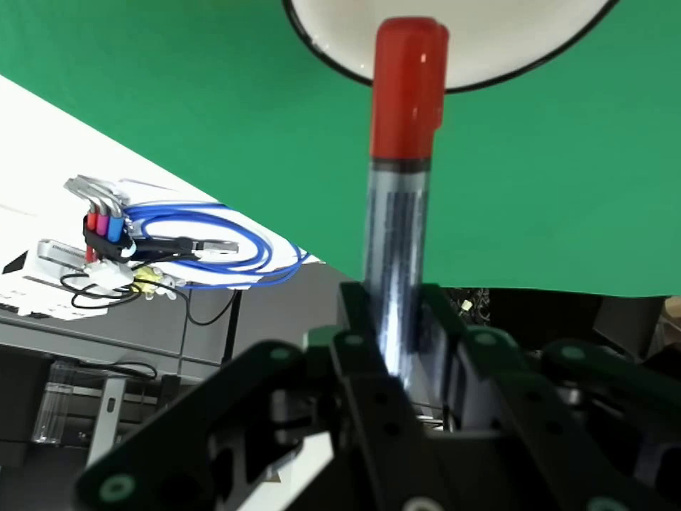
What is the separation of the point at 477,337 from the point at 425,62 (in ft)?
0.230

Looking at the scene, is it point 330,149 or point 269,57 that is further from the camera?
point 330,149

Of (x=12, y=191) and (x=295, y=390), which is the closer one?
(x=295, y=390)

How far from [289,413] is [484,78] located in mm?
138

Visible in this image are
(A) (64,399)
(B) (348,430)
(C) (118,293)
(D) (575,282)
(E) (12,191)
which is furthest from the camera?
(A) (64,399)

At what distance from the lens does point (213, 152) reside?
1.328 feet

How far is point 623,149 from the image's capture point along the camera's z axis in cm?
37.0

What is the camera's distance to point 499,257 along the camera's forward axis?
1.886 ft

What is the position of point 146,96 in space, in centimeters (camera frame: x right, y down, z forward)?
(-13.1, -10.7, 34.3)

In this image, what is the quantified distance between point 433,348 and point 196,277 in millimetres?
677

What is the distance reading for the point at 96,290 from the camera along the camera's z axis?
0.755 meters

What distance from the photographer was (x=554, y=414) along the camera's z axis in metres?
0.096

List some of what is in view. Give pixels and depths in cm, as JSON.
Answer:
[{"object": "red-capped marker", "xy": [405, 106], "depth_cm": 13.6}, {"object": "mug", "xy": [502, 42], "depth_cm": 17.6}]

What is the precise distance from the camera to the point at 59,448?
1622 millimetres

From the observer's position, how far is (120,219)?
562 mm

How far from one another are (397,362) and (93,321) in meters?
1.500

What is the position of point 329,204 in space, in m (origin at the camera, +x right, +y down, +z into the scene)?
(-0.011, -0.047, 0.479)

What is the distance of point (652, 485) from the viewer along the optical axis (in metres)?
0.108
